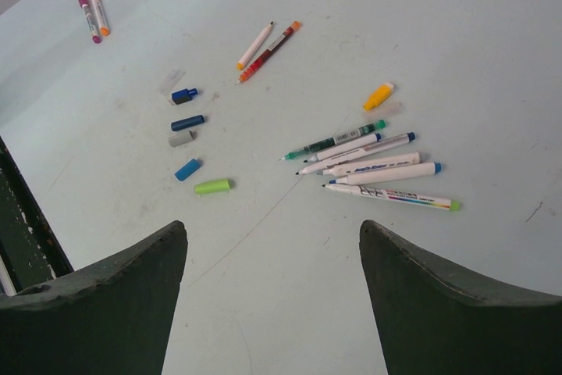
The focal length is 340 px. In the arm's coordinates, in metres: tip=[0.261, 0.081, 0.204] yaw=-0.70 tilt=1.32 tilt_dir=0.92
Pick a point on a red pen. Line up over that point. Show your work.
Red pen: pixel (267, 54)
Spot straight below the gripper: (315, 290)
Error right in the image ≈ -0.045 m
Error up in the image ≈ 0.300 m
Image right, in the arm's axes = (cos(yaw), sin(yaw)) = (cos(-0.70), sin(-0.70)) = (0.765, -0.644)
Image up, in the arm's axes = (-sin(yaw), cos(yaw)) = (0.644, 0.765)
Move = error right * image right + error up * image up = -0.045 * (0.765, -0.644) + 0.300 * (0.644, 0.765) = (0.159, 0.258) m
Goal = tip + move = (0.261, 0.081) + (0.159, 0.258) = (0.420, 0.339) m
Length of the move = sqrt(0.159^2 + 0.258^2) = 0.303 m
Lined up to begin with (within 0.02 m)? 0.303 >= 0.02, so no
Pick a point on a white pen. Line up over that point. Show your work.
White pen: pixel (407, 159)
Spot straight below the gripper: (315, 290)
Error right in the image ≈ 0.103 m
Error up in the image ≈ 0.123 m
Image right, in the arm's axes = (cos(yaw), sin(yaw)) = (cos(-0.70), sin(-0.70)) = (0.765, -0.644)
Image up, in the arm's axes = (-sin(yaw), cos(yaw)) = (0.644, 0.765)
Move = error right * image right + error up * image up = 0.103 * (0.765, -0.644) + 0.123 * (0.644, 0.765) = (0.158, 0.028) m
Goal = tip + move = (0.261, 0.081) + (0.158, 0.028) = (0.419, 0.109) m
Length of the move = sqrt(0.158^2 + 0.028^2) = 0.160 m
Lined up to begin with (within 0.02 m)? 0.160 >= 0.02, so no
